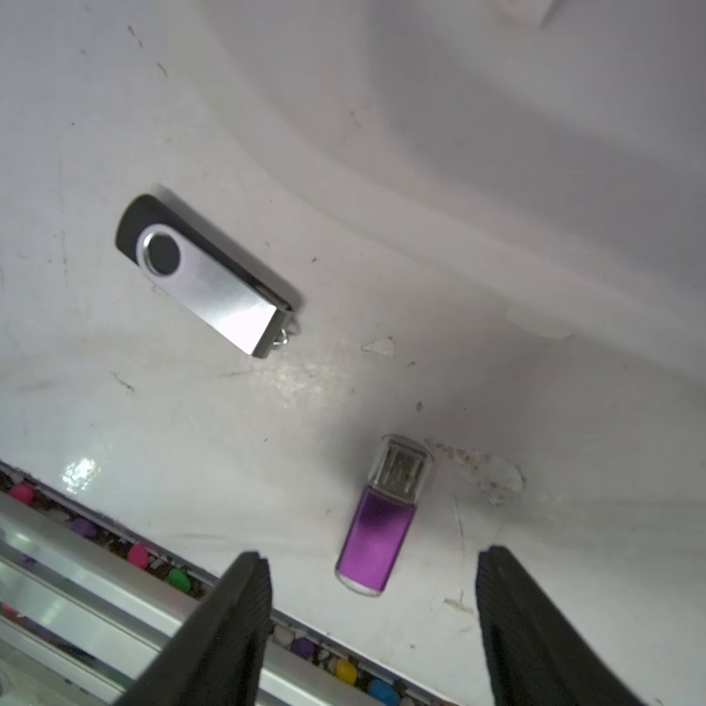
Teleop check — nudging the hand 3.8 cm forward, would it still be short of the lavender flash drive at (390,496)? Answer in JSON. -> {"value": false}
